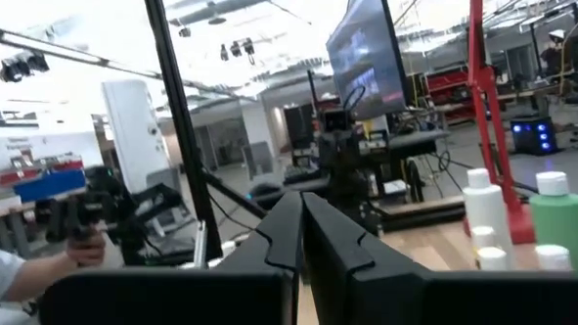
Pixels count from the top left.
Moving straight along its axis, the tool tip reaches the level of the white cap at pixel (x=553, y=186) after 9.2 in.
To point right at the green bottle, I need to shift 12.3 in right and 5.1 in down.
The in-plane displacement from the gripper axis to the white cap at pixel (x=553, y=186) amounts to 12.4 in right and 4.4 in down.
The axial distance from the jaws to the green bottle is 8.5 in.
